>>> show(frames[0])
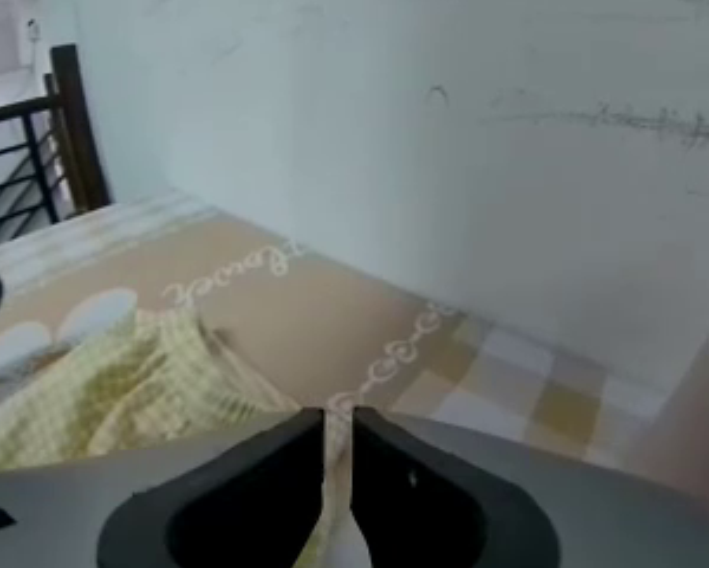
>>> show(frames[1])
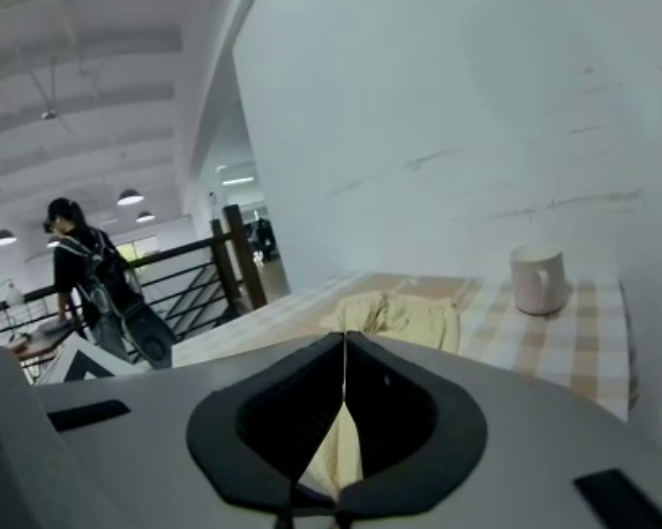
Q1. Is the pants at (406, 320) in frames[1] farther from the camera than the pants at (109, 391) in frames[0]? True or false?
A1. True

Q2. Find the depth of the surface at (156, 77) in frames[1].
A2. About 264.7 cm

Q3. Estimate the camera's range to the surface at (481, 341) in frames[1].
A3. About 32.1 cm

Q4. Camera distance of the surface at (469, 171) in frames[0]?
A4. About 19.3 cm

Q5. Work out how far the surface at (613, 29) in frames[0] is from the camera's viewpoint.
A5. About 11.3 cm

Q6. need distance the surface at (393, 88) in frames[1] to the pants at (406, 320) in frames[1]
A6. About 51.8 cm

